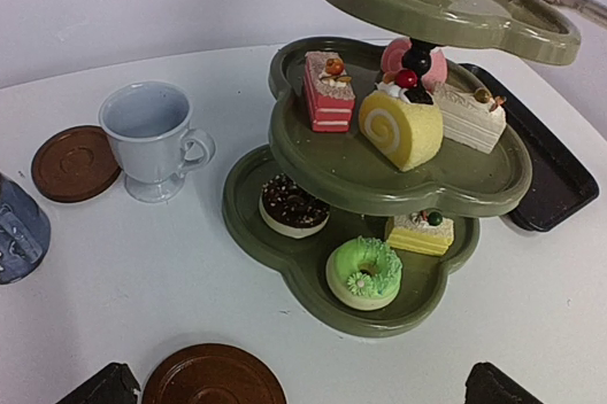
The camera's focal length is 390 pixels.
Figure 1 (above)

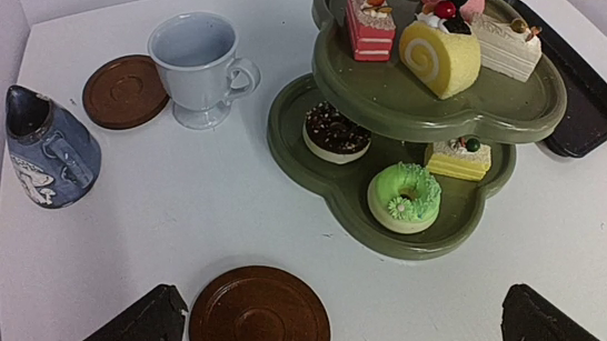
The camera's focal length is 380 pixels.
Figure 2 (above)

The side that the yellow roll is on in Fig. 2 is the right.
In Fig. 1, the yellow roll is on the right.
